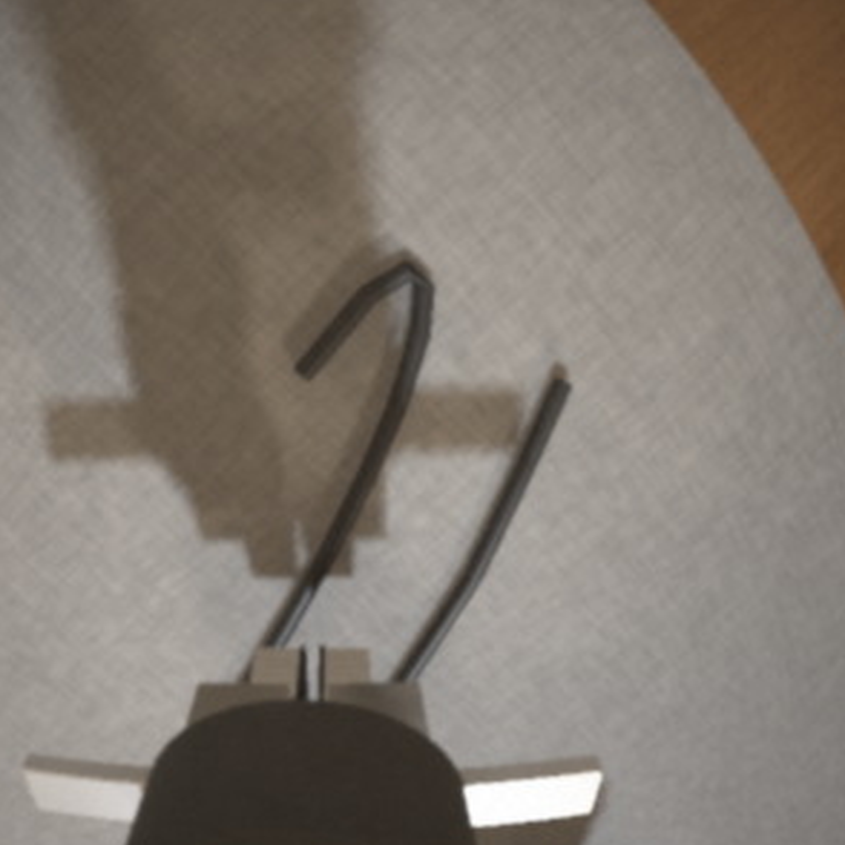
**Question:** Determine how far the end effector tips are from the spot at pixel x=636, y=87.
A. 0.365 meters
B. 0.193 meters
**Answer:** B

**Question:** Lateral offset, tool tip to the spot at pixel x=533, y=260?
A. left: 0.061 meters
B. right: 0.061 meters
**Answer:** B

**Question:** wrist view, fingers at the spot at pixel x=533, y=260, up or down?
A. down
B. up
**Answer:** B

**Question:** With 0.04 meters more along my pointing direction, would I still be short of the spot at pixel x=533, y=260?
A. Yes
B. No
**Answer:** B

